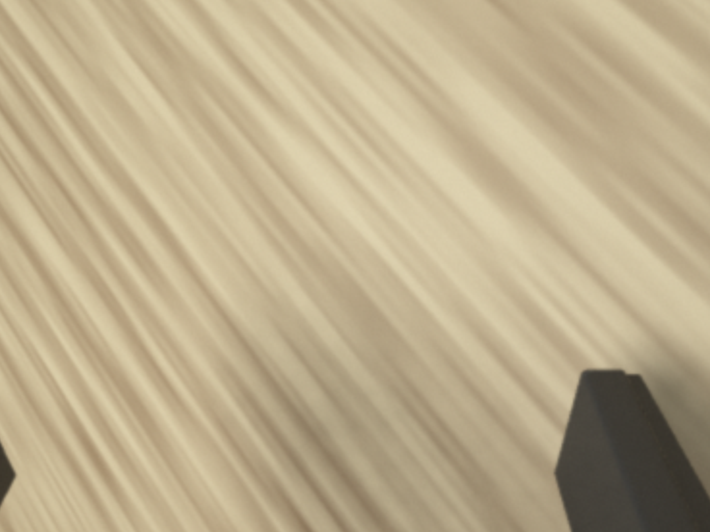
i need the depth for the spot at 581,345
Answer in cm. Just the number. 11.3
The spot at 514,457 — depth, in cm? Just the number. 12.0
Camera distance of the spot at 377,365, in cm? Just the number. 13.3
